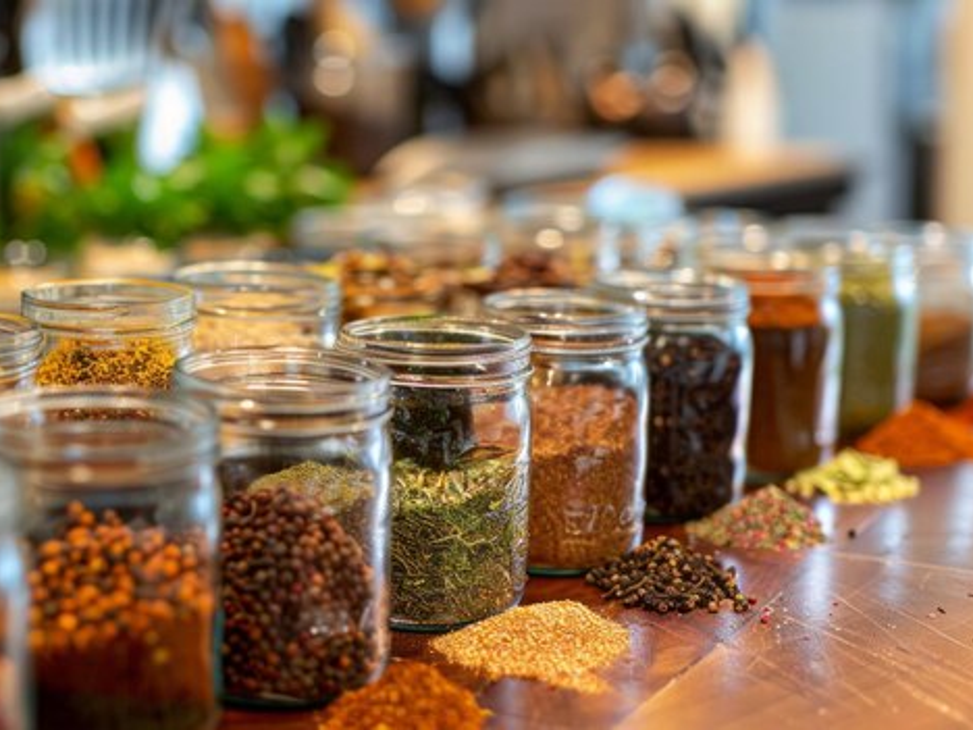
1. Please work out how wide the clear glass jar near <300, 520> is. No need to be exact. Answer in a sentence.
I'd estimate 2 in.
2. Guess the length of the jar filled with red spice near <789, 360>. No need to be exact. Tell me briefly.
About 4 in.
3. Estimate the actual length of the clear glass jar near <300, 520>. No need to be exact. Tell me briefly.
Approximately 4 in.
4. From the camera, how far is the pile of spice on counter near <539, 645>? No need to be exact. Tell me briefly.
33 in, roughly.
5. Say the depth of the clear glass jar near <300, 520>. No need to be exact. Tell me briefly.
About 31 in from the camera.
